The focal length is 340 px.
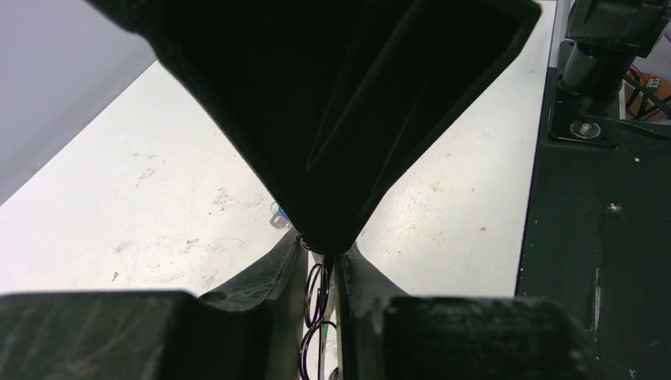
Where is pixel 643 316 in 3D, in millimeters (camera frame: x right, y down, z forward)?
(260, 102, 284)

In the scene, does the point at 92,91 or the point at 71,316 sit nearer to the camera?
the point at 71,316

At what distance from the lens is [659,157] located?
0.36 meters

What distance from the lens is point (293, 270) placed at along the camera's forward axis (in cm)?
9.4

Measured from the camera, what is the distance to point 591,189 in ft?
1.17

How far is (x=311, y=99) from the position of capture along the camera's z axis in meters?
0.07

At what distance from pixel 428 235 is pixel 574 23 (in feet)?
0.90

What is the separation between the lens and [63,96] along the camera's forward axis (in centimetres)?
60.7

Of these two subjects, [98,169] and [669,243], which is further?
[98,169]

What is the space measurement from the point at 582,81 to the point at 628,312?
0.882 ft

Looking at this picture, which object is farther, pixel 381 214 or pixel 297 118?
pixel 381 214

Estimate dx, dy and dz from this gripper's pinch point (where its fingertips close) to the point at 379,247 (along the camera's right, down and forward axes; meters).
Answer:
(0.054, 0.040, 0.218)

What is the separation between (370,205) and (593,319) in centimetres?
30.7

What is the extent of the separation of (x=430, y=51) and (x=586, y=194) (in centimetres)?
38.2

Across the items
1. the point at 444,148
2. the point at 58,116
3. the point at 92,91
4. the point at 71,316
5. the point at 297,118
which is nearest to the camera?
the point at 71,316

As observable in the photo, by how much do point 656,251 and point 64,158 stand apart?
79.1 cm

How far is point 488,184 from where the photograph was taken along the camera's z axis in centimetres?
38.8

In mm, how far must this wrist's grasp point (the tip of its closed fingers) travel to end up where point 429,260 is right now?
230

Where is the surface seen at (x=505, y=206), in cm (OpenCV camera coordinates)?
(18.6, 1.3, 37.0)

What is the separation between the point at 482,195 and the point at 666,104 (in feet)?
0.83

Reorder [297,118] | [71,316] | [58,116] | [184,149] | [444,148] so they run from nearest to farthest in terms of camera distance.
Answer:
[71,316] → [297,118] → [444,148] → [184,149] → [58,116]

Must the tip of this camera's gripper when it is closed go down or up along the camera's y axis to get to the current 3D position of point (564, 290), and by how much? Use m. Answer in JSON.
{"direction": "down", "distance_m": 0.071}

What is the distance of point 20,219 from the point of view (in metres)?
0.49

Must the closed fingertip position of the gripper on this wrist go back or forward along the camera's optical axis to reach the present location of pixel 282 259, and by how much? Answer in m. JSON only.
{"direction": "back", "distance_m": 0.048}

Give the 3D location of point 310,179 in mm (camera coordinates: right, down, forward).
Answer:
(-5, -4, 81)

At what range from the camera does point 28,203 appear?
0.51 m

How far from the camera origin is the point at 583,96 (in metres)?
0.42
